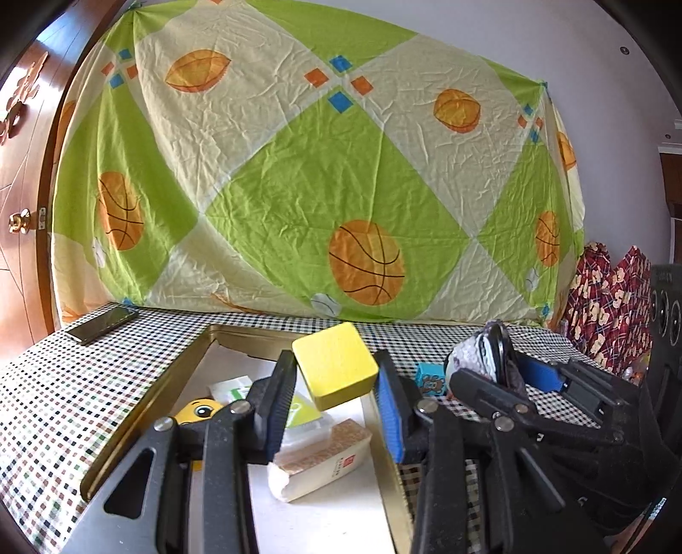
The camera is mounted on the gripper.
| point <118, 266> depth estimate (inches) | 15.4 |
| farthest of point <231, 397> and point <419, 85> | point <419, 85> |
| viewer distance to point <138, 243> (inches) | 15.7 |
| distance camera to point <231, 343> (inches) | 12.8 |
| point <391, 90> distance from lens (inches) | 15.7 |
| real distance point <231, 397> to point <231, 343> (inches) | 4.6 |
| direct distance point <391, 90>–point <138, 243> (inches) | 23.1 |
